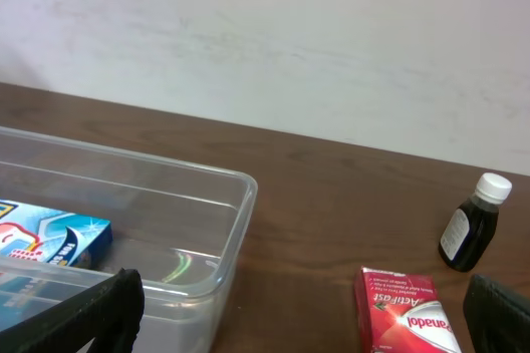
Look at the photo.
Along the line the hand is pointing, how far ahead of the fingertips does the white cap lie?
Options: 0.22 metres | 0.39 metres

0.22 metres

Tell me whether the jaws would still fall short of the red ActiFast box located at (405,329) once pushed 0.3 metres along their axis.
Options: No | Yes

No

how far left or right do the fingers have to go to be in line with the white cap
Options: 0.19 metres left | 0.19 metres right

0.19 metres right

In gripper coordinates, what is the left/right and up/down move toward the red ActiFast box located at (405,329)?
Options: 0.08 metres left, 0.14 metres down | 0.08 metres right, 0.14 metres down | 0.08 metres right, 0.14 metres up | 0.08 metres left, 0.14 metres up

0.08 metres right, 0.14 metres down

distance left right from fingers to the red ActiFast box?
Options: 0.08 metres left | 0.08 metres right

0.08 metres right

